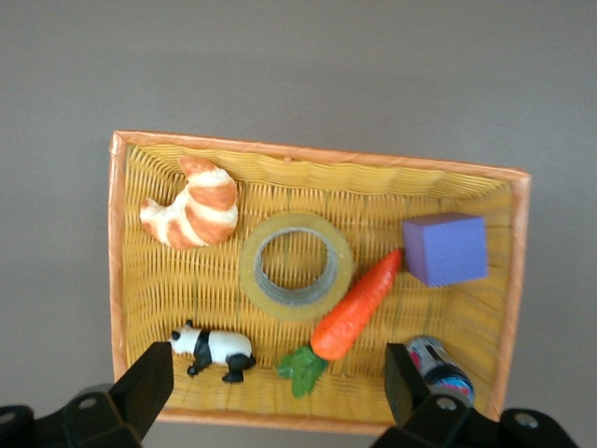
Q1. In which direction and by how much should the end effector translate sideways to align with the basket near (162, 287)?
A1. Left 5.7 inches.

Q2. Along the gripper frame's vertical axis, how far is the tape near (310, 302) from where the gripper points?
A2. Down 1.3 inches.

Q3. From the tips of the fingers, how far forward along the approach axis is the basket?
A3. About 9.2 inches.

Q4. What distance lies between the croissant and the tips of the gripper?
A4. About 8.5 inches.

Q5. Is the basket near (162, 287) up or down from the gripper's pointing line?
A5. Down.

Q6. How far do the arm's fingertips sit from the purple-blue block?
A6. About 9.3 inches.

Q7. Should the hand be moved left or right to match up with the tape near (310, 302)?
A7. Right.

